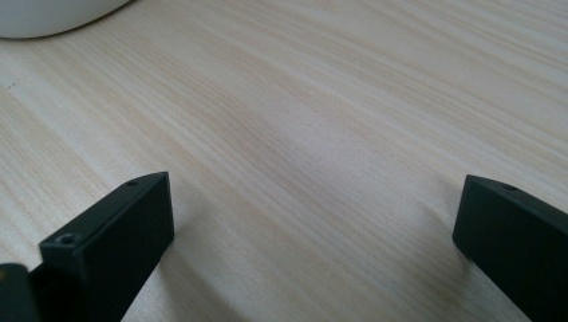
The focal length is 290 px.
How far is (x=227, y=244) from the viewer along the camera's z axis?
9.7 cm

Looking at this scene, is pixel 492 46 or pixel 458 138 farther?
pixel 492 46

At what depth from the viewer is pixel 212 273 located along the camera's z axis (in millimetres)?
93

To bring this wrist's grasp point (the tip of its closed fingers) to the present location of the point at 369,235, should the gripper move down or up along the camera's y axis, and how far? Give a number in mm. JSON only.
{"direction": "down", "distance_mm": 19}

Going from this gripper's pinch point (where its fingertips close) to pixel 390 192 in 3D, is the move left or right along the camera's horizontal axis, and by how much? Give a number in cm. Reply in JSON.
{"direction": "right", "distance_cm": 3.0}

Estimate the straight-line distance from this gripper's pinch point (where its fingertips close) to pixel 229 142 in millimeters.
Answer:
33

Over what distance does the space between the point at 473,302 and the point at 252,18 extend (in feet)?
0.489

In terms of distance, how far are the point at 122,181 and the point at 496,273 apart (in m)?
0.118

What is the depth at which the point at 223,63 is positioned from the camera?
0.133 meters

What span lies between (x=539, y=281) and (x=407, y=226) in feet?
0.134

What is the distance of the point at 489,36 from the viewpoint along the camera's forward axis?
0.462 ft

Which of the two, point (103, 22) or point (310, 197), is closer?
point (310, 197)

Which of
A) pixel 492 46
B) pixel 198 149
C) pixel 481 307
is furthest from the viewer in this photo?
pixel 492 46

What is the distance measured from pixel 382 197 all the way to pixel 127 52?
0.129m

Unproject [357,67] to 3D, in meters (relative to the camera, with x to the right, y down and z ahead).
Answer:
(0.033, -0.042, 0.132)

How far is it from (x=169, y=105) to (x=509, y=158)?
138 mm

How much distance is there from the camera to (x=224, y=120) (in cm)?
11.9

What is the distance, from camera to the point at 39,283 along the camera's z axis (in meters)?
0.049

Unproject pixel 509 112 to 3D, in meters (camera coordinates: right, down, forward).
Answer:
(0.095, -0.020, 0.121)

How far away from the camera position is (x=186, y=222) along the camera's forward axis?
100 mm

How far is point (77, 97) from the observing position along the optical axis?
0.406 feet

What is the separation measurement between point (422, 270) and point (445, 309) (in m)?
0.012

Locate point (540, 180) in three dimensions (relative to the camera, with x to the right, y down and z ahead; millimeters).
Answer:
(96, 7, 108)

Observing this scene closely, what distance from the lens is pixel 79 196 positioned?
10.4 centimetres

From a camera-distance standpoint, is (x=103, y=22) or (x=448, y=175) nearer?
(x=448, y=175)

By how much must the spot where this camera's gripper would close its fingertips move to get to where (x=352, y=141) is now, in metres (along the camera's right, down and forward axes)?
(0.018, -0.014, 0.002)

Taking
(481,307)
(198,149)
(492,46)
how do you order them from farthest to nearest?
(492,46)
(198,149)
(481,307)
